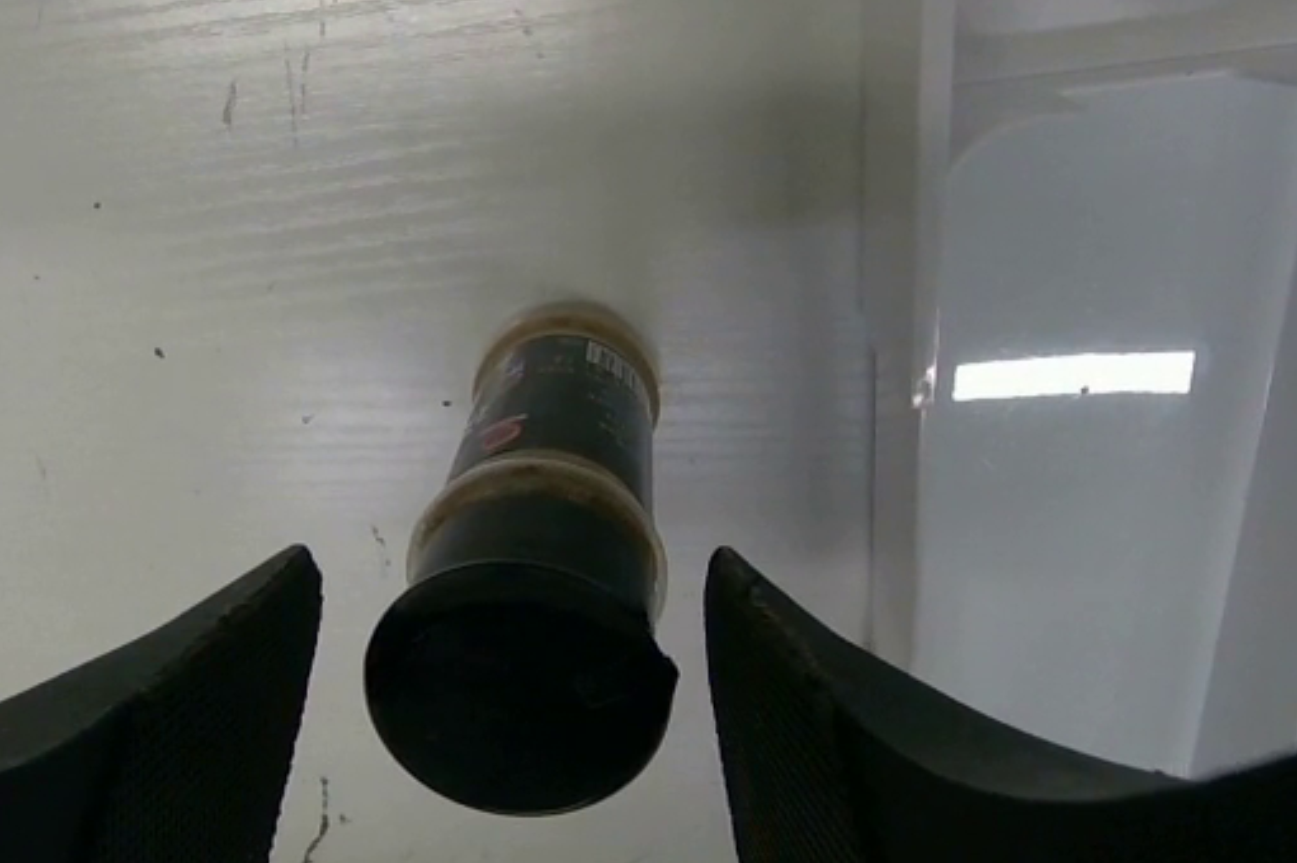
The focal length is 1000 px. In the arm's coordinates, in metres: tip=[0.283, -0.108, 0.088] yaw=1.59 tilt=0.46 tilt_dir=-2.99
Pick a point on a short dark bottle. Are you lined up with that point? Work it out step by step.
Short dark bottle: pixel (554, 427)
Going straight down, the gripper lands at: (505, 560)
Error right in the image ≈ 0.006 m
Error up in the image ≈ 0.013 m
Image right, in the arm's axes = (cos(yaw), sin(yaw)) = (cos(1.59), sin(1.59)) = (-0.019, 1.000)
Image up, in the arm's axes = (-sin(yaw), cos(yaw)) = (-1.000, -0.019)
Move = error right × image right + error up × image up = 0.006 × (-0.019, 1.000) + 0.013 × (-1.000, -0.019) = (-0.013, 0.006) m
Target = tip + move = (0.283, -0.108) + (-0.013, 0.006) = (0.270, -0.102) m
Distance to move = √((-0.013)² + 0.006²) = 0.014 m
Lined up (within 0.02 m)? 0.014 < 0.02, so yes
